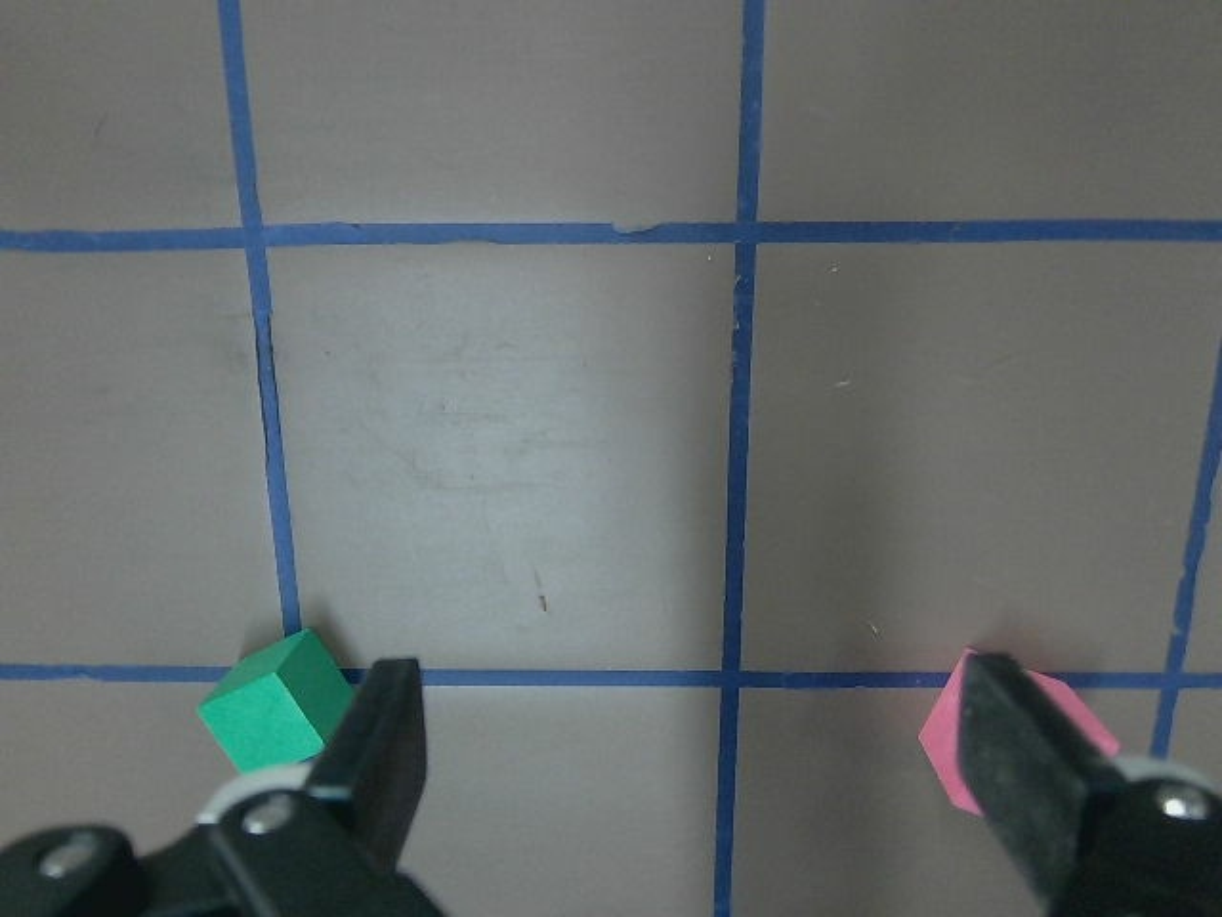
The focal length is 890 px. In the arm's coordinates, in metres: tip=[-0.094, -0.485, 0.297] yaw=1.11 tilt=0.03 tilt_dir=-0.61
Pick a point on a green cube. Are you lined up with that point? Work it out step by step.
Green cube: pixel (273, 711)
Spot straight below the gripper: (665, 393)
Gap right in the picture ≈ -0.194 m
Gap up in the picture ≈ -0.147 m
Picture right, in the arm's axes = (cos(yaw), sin(yaw)) = (cos(1.11), sin(1.11)) = (0.445, 0.896)
Picture up, in the arm's axes = (-sin(yaw), cos(yaw)) = (-0.896, 0.445)
Move = gap right × picture right + gap up × picture up = -0.194 × (0.445, 0.896) + (-0.147) × (-0.896, 0.445) = (0.045, -0.239) m
Target = tip + move = (-0.094, -0.485) + (0.045, -0.239) = (-0.049, -0.724) m
Length of the move = √(0.045² + (-0.239)²) = 0.243 m
Lined up (within 0.02 m)? 0.243 ≥ 0.02, so no
